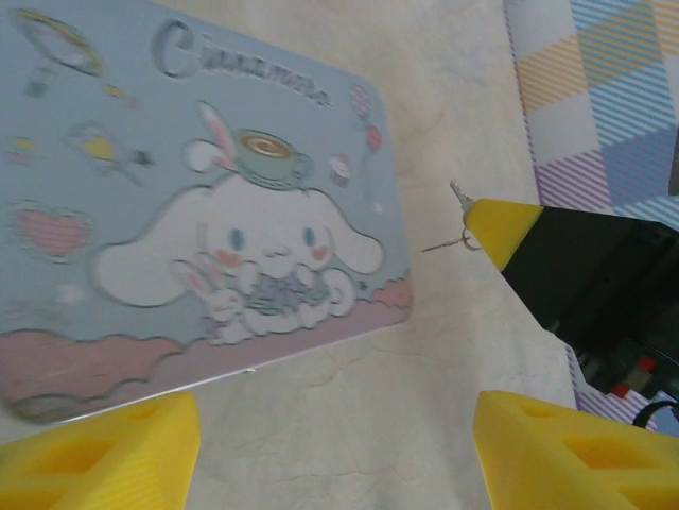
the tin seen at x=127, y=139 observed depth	5.0 in.
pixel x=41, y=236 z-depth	4.3 in.
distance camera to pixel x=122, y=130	5.0 in.
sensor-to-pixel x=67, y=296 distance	4.3 in.
